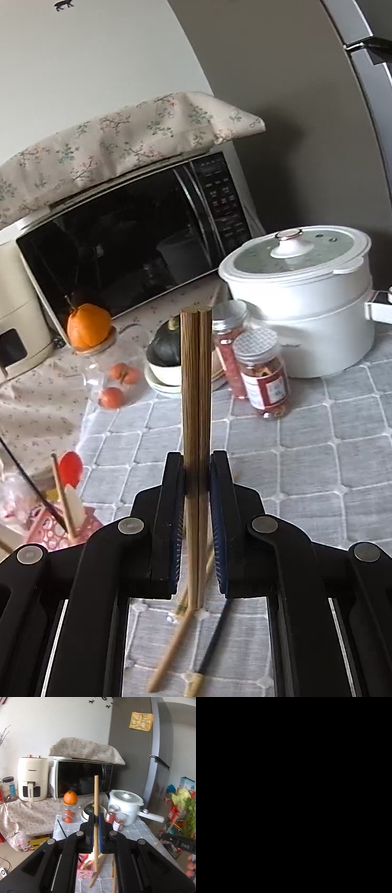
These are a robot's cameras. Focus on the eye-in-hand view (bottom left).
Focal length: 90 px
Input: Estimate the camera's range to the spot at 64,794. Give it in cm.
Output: about 57.9 centimeters
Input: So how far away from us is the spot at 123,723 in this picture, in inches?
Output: about 28.9 inches
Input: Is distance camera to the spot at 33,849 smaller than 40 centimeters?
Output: no
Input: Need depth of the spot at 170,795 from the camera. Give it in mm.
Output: about 2072 millimeters
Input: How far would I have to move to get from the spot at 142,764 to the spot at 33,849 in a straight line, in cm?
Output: about 115.3 centimeters
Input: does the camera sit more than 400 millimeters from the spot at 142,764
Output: yes
